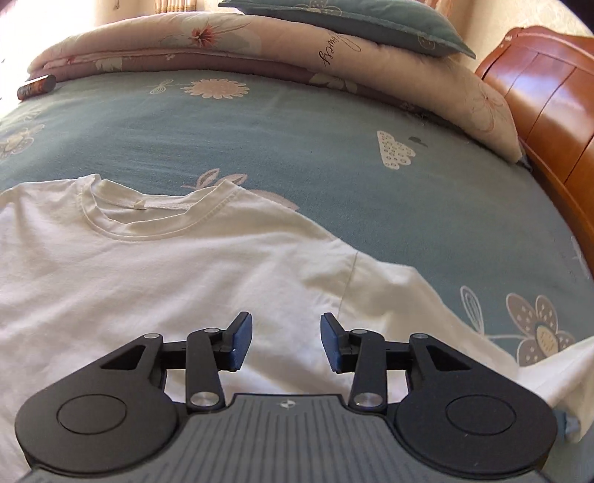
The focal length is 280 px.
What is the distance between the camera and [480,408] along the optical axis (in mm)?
46

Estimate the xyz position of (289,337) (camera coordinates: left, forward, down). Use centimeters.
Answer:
(-0.1, 18.5, 5.6)

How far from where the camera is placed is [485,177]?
0.43 metres

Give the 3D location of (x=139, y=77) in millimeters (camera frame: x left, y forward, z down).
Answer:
(421, 577, -503)

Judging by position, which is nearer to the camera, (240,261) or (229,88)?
(240,261)

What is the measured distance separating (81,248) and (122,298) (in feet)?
0.26

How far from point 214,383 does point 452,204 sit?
0.38 meters

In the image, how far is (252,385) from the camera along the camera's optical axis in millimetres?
159

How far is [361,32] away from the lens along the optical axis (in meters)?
0.53

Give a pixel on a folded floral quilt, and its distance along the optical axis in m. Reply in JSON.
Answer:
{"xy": [185, 48], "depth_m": 0.575}

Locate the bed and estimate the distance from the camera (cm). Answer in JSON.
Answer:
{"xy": [297, 130], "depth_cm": 40.3}

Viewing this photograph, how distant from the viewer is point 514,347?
0.20 m

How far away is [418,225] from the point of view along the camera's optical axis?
0.959 ft

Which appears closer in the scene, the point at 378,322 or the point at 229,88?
the point at 378,322

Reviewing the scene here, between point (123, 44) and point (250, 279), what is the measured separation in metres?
0.92

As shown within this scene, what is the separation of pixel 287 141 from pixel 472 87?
58.4 centimetres

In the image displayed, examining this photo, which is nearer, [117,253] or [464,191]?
[117,253]

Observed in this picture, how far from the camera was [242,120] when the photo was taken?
0.40m

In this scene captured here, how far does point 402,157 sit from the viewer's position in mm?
398
